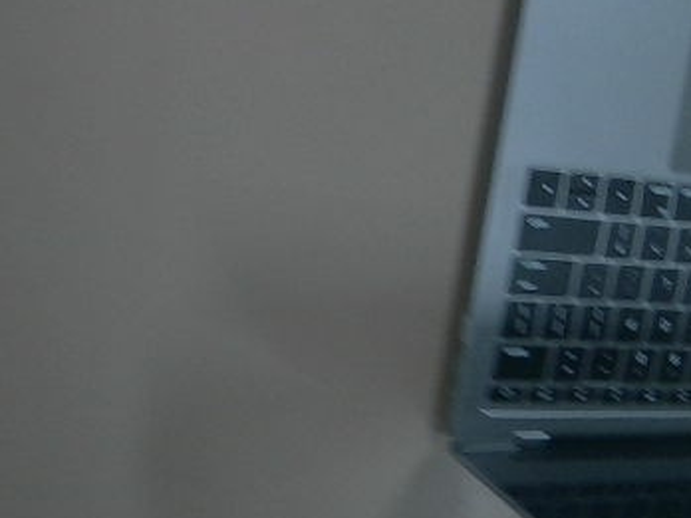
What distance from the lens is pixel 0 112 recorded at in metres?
0.30

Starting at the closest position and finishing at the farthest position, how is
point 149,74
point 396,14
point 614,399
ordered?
point 149,74, point 396,14, point 614,399

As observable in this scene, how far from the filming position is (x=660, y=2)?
0.39 metres

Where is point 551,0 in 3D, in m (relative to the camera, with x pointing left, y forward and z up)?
(-0.082, 0.372, 0.103)

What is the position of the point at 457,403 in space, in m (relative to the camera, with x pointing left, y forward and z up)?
(-0.046, 0.390, -0.060)

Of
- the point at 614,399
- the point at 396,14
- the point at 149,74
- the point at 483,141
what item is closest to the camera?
the point at 149,74

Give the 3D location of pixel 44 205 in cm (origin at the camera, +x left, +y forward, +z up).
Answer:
(10.4, 31.2, 1.8)

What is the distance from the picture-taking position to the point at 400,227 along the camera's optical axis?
0.37 metres

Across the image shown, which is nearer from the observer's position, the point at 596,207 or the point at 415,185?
the point at 415,185

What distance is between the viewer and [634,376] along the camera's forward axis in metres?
0.42

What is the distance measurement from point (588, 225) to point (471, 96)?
0.254 ft

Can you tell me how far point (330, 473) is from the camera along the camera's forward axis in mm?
380

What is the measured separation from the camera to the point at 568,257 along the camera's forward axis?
399 millimetres

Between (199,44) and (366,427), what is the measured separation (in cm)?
16.8

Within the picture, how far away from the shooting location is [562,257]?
15.69 inches

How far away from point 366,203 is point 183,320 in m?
0.08

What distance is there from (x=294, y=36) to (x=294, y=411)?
0.479 feet

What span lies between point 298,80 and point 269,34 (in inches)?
0.80

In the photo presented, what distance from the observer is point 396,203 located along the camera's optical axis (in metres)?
0.37

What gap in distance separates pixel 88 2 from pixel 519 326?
0.22 meters

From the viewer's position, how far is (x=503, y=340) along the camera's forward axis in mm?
393

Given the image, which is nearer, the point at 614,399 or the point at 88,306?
the point at 88,306

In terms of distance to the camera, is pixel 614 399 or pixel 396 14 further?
pixel 614 399
